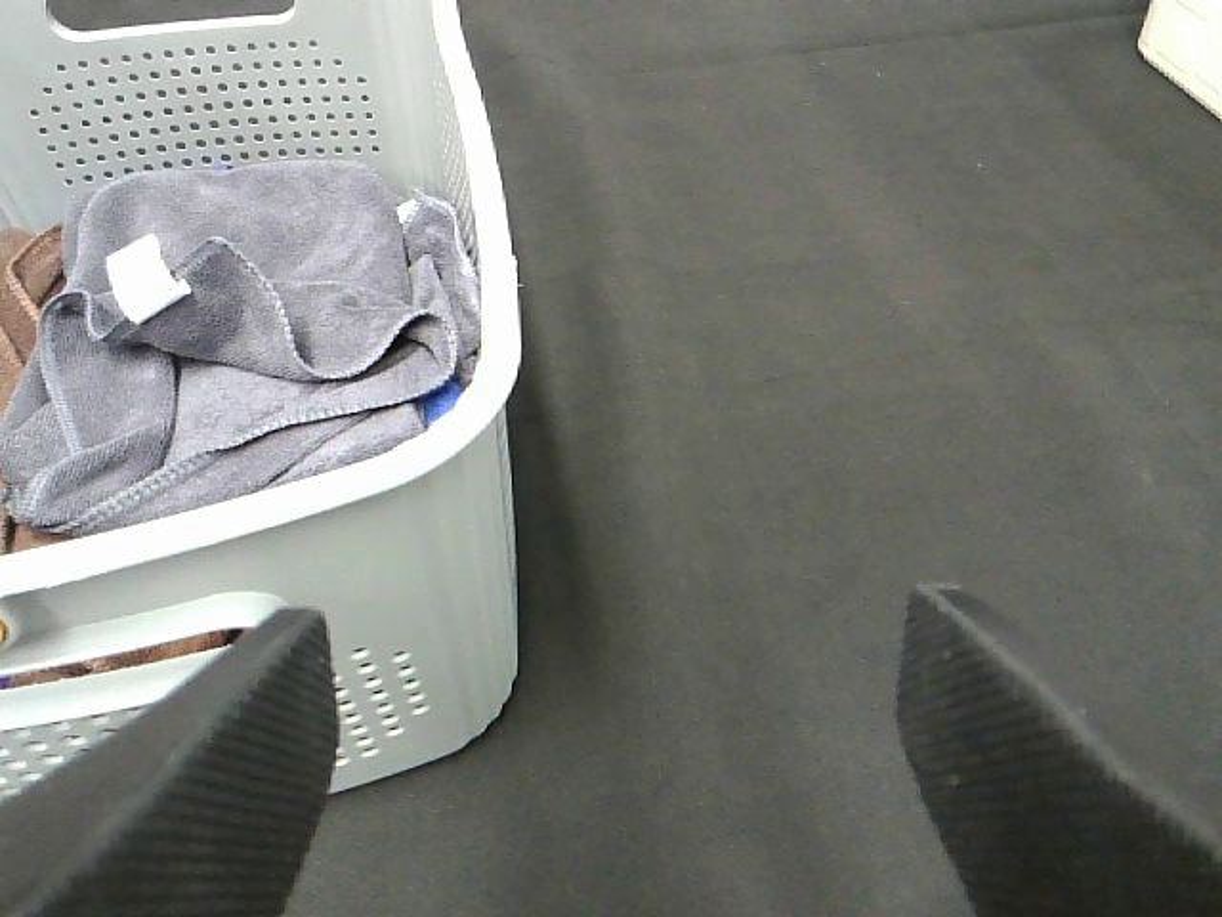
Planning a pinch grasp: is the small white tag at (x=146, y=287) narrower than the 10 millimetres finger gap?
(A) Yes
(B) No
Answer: B
